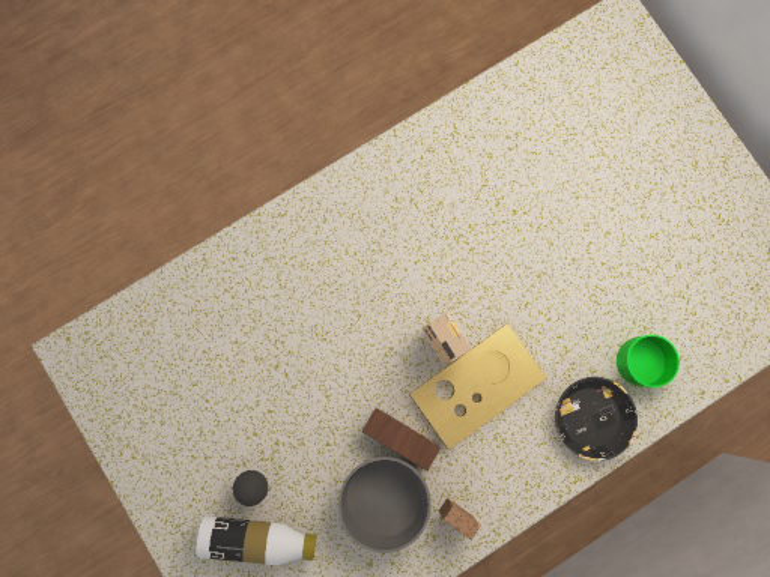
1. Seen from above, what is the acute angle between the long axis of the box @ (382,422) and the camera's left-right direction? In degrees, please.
31°
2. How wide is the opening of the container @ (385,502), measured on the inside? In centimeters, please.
10.3 centimeters
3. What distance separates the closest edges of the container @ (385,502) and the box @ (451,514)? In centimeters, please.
1.5 centimeters
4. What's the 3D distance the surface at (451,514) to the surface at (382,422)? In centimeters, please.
13.3 centimeters
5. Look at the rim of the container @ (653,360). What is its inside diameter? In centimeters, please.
6.1 centimeters
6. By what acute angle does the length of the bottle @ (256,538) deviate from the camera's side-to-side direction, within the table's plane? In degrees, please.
6°
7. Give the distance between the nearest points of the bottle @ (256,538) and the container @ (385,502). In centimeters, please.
3.9 centimeters
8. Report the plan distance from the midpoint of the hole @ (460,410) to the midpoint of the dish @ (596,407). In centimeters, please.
16.9 centimeters
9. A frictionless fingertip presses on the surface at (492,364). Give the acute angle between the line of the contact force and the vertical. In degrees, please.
0°
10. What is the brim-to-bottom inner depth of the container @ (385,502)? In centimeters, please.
4.7 centimeters
